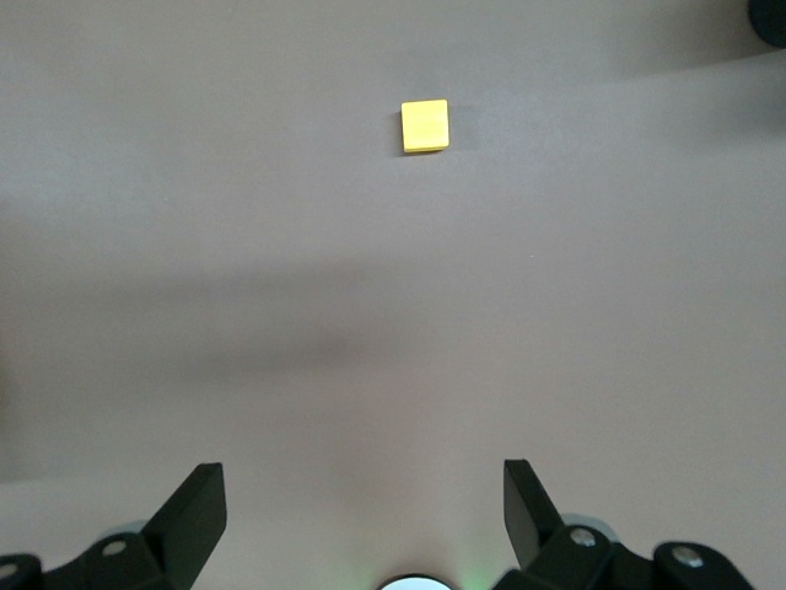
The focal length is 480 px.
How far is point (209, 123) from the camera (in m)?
0.56
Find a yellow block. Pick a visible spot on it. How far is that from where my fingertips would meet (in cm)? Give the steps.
Where the fingertips would meet: pixel (364, 470), depth ≈ 16.4 cm
Yellow block: pixel (424, 117), depth ≈ 50.9 cm
Forward = object depth - fingertip depth = 50.9 - 16.4 = 34.5 cm
Right of the fingertips ≈ 4.1 cm
Down from the fingertips ≈ -25.2 cm
Total distance = sqrt(forward^2 + right^2 + down^2) = sqrt(34.5^2 + 4.1^2 + (-25.2)^2) = 42.9 cm
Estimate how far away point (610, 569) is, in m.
0.10
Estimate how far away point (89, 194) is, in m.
0.58
